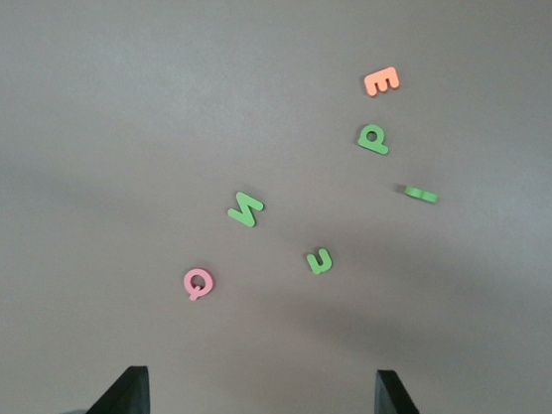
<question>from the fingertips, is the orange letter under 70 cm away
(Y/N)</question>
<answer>Y</answer>
